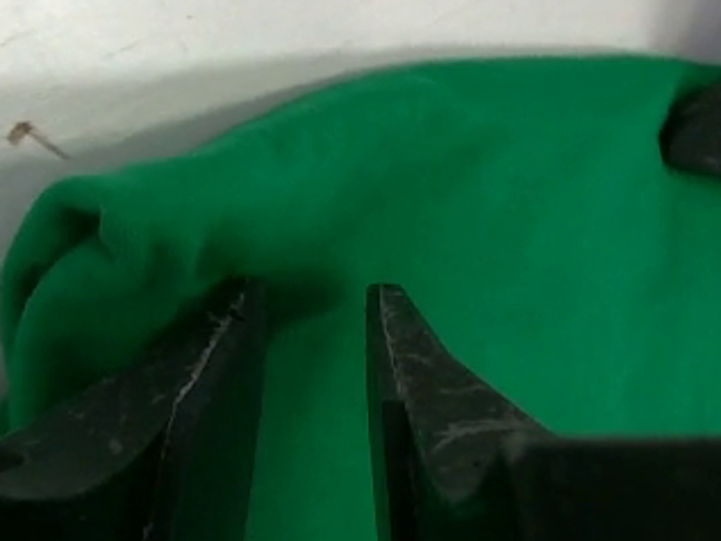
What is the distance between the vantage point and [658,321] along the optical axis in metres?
0.230

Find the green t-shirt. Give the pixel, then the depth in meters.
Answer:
(585,285), 0.209 meters

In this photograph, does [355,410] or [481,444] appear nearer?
[481,444]

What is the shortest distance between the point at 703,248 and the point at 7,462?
0.674ft

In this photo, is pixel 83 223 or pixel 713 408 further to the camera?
pixel 713 408

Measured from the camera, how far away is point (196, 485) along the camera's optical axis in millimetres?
96

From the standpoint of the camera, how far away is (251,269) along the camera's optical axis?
0.145 metres

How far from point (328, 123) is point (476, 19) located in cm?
4.8

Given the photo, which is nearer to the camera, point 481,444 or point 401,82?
point 481,444

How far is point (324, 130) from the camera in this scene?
0.485 feet

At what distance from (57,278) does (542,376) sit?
0.118m

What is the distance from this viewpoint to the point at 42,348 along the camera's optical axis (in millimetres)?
120

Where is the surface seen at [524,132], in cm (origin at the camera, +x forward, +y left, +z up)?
(18.6, -3.4, 2.9)

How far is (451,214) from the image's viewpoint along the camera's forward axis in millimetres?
175

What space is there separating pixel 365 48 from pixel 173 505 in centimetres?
9.9

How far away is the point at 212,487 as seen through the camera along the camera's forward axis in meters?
0.109

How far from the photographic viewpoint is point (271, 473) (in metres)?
0.154

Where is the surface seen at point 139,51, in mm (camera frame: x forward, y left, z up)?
(130, 33, 33)
